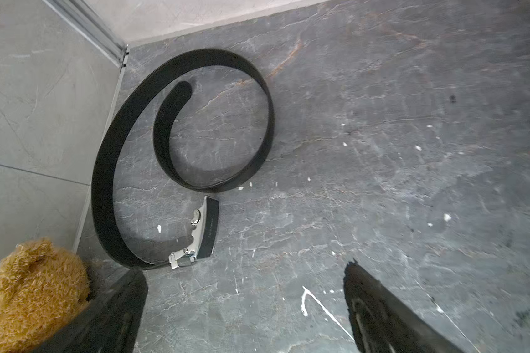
If detections are sorted by top-left-origin y in ascending order, which comes first, the belt located at (107, 153) or the brown teddy bear located at (26, 292)?
The belt.
Is a small rightward camera yaw a good way to centre the belt located at (107, 153)?
No.
